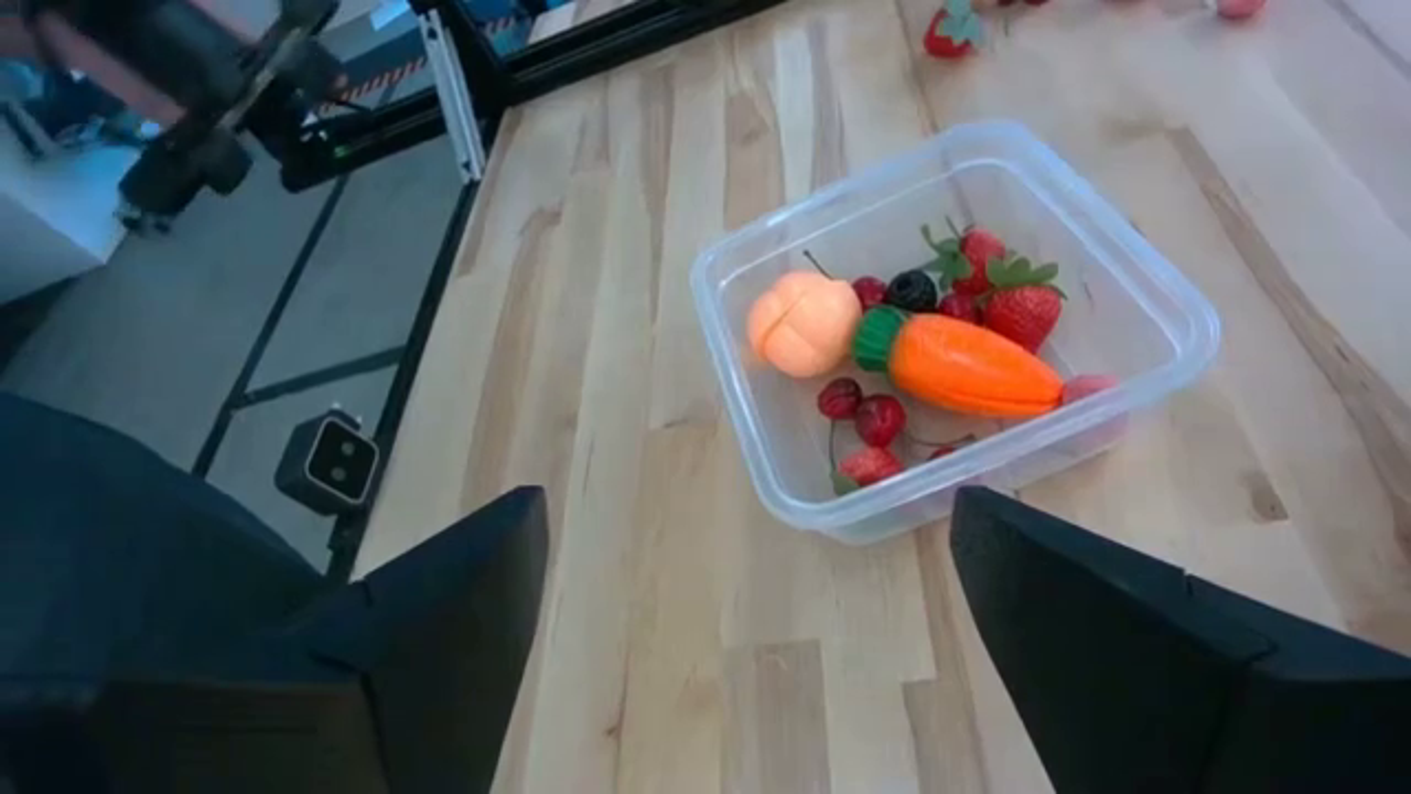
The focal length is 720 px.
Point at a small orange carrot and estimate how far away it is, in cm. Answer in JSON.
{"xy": [971, 367], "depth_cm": 29.8}
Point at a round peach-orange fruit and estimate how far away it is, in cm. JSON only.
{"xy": [805, 323], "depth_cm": 33.6}
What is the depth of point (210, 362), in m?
2.20
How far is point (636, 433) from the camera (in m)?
0.39
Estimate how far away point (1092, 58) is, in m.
0.43
